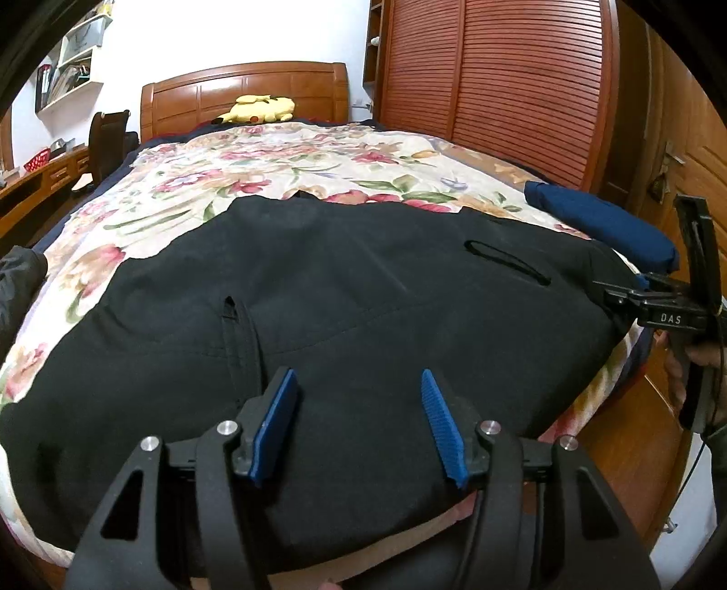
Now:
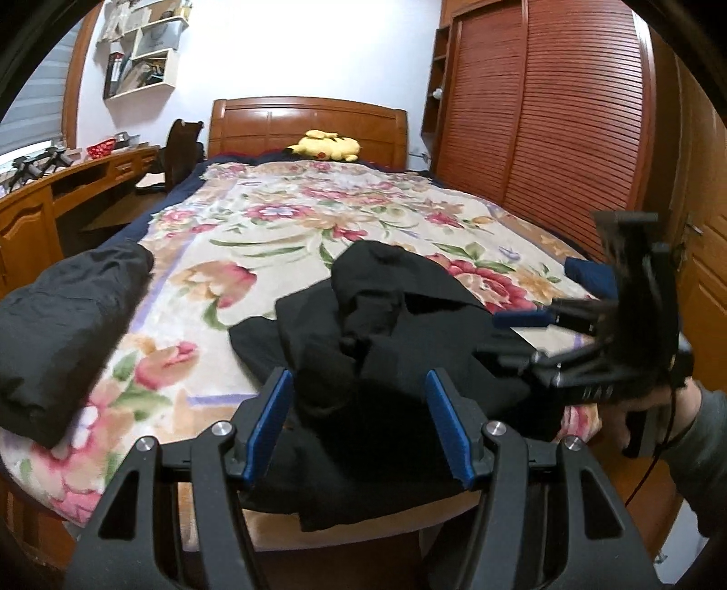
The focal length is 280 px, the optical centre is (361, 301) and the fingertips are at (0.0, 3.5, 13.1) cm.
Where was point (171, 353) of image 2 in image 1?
[29, 357]
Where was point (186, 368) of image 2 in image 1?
[33, 371]
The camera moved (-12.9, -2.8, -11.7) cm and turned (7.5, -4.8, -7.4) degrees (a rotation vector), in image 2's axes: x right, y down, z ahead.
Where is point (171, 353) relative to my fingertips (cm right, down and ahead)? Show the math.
Same point in image 1: (29, 357)
Lens distortion: too large to triangulate
Estimated depth ≈ 26.2 cm
Right of the camera ≈ -21.7 cm
Down from the camera ≈ 5.9 cm
From the fingertips = (right, down, depth) - fingertips = (-21.7, 5.9, 26.2) - (0.0, 3.5, 13.1) = (-21.7, 2.4, 13.1) cm
Between the fingers? no
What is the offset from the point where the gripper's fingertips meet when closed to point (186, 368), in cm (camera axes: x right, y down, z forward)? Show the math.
Same point in image 1: (33, 371)
Lens distortion: too large to triangulate
Estimated depth ≈ 24.7 cm
Right of the camera ≈ -18.6 cm
Down from the camera ≈ 7.0 cm
From the fingertips = (right, down, depth) - fingertips = (-18.6, 7.0, 24.7) - (0.0, 3.5, 13.1) = (-18.6, 3.5, 11.6) cm
Between the fingers? no
